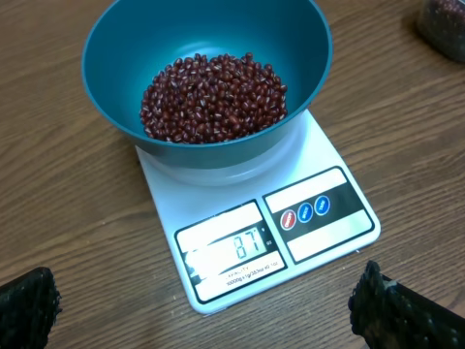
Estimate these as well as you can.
Lateral shift needed to align the end effector with the white scale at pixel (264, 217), in mm? Just the number. Positive means right. 41
Estimate the left/right move needed to align the gripper with the blue bowl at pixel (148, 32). [mm] Just the number. Use signs: + is right. -53
Distance from the jaw tips to the white scale along the approach axis, in mm? Just the number. 128
